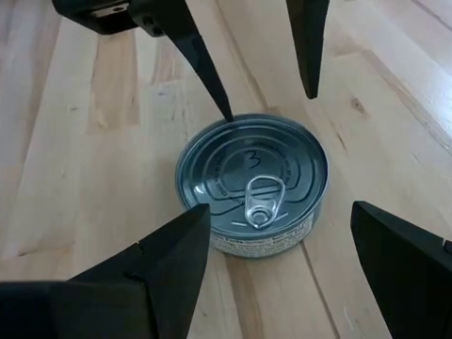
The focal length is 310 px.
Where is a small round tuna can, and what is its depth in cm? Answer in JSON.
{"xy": [252, 168], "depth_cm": 17.9}
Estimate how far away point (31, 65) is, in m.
0.311
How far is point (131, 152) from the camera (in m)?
0.230
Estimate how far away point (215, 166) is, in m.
0.179
